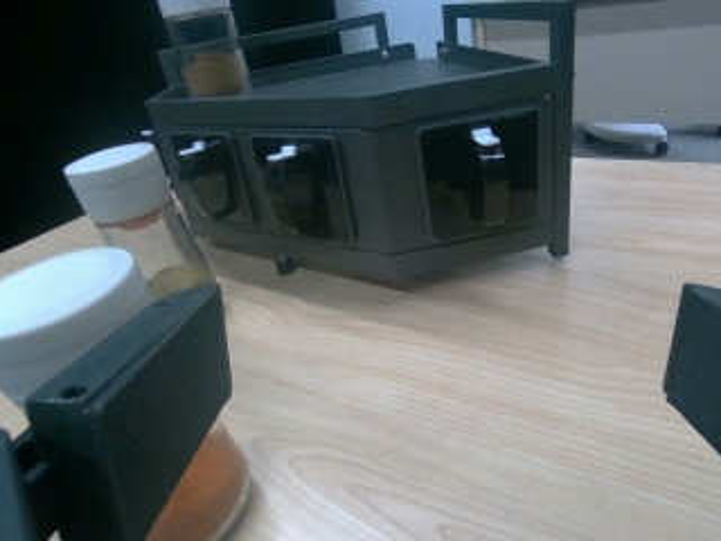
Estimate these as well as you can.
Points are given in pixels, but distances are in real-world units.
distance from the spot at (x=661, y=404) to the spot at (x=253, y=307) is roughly 30.4 centimetres
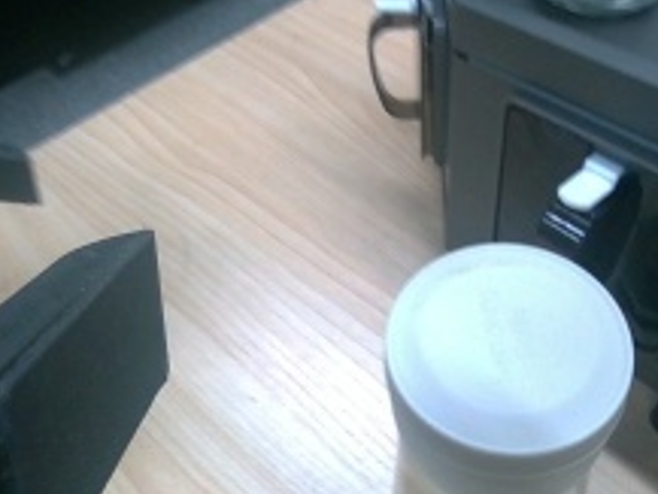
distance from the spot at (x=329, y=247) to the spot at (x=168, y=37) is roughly 148.2 centimetres
